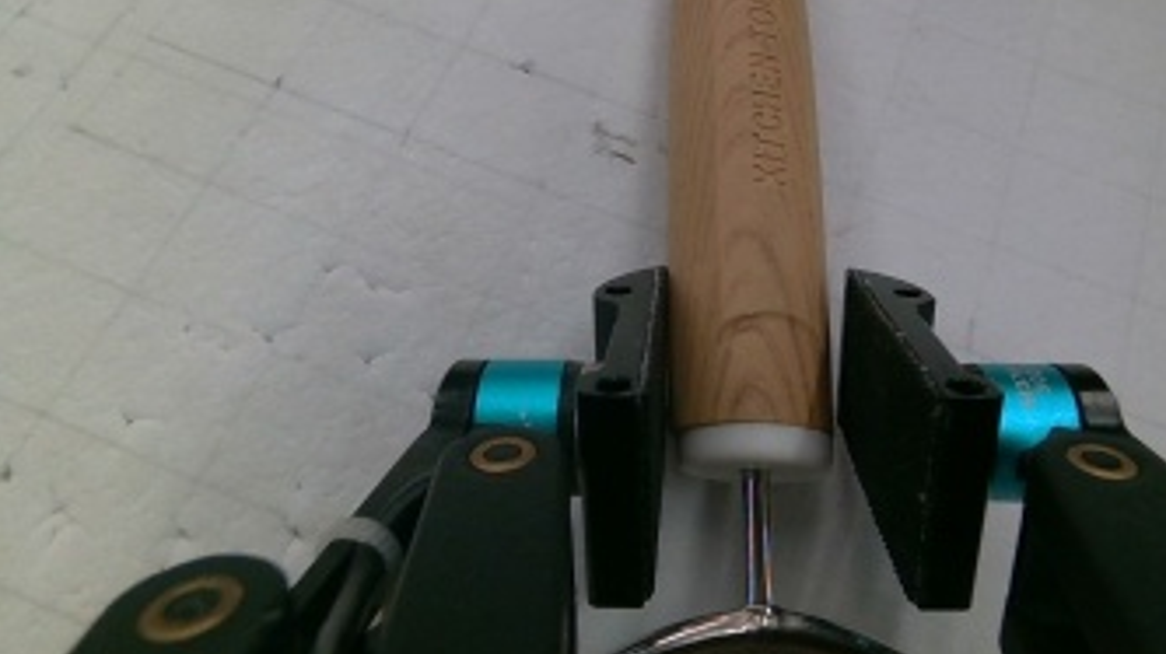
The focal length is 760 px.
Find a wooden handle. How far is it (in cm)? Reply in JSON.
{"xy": [751, 375], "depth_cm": 8.1}
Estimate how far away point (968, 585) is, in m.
0.074
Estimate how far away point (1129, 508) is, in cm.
6.0
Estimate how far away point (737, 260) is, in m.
0.087
